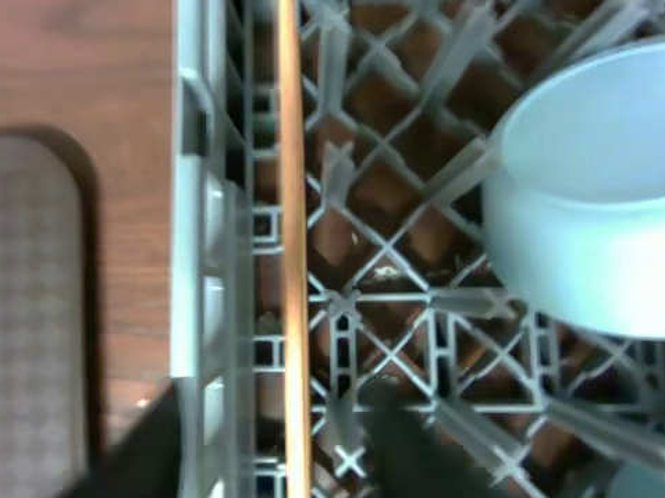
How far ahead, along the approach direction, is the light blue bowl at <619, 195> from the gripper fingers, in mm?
Around 62 mm forward.
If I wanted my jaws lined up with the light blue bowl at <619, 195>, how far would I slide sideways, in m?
Something like 0.105 m to the right.
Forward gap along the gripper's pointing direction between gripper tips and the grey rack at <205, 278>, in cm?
7.5 cm in the pointing direction.
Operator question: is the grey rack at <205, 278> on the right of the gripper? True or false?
False
